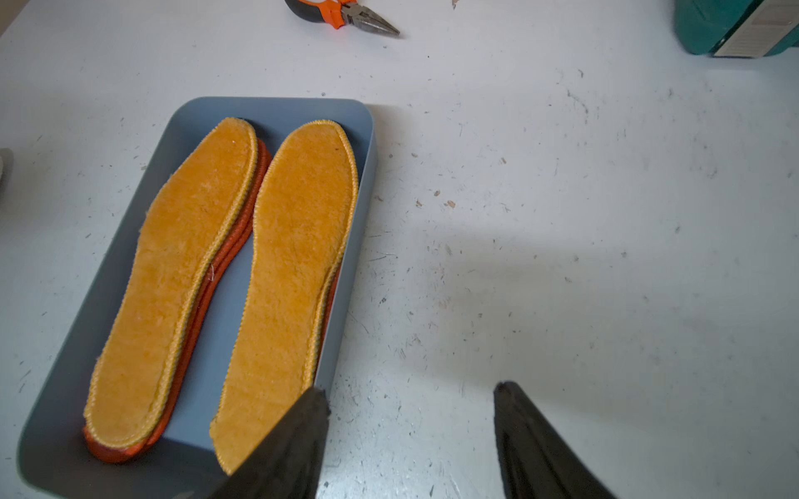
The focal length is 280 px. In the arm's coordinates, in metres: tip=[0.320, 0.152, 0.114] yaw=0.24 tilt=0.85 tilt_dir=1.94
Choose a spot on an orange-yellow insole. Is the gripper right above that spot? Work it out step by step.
Orange-yellow insole: pixel (309, 188)
Going straight down, the gripper lands at: (428, 384)
Offset right in the picture ~ -0.085 m
Offset up in the picture ~ 0.128 m
Picture right, in the arm's axes = (cos(yaw), sin(yaw)) = (cos(0.24), sin(0.24)) = (0.971, 0.238)
Picture up, in the arm's axes = (-sin(yaw), cos(yaw)) = (-0.238, 0.971)
Move = offset right * picture right + offset up * picture up = -0.085 * (0.971, 0.238) + 0.128 * (-0.238, 0.971) = (-0.113, 0.104) m
Goal = tip + move = (0.320, 0.152) + (-0.113, 0.104) = (0.207, 0.256) m
Distance to move = sqrt((-0.113)**2 + 0.104**2) = 0.154 m
Lined up (within 0.02 m)? 0.154 >= 0.02, so no
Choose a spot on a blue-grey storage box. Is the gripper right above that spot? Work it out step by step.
Blue-grey storage box: pixel (179, 468)
Going straight down, the gripper lands at: (428, 384)
Offset right in the picture ~ -0.171 m
Offset up in the picture ~ -0.052 m
Picture right, in the arm's axes = (cos(yaw), sin(yaw)) = (cos(0.24), sin(0.24)) = (0.971, 0.238)
Picture up, in the arm's axes = (-sin(yaw), cos(yaw)) = (-0.238, 0.971)
Move = offset right * picture right + offset up * picture up = -0.171 * (0.971, 0.238) + (-0.052) * (-0.238, 0.971) = (-0.154, -0.091) m
Goal = tip + move = (0.320, 0.152) + (-0.154, -0.091) = (0.166, 0.061) m
Distance to move = sqrt((-0.154)**2 + (-0.091)**2) = 0.179 m
Lined up (within 0.02 m)? 0.179 >= 0.02, so no
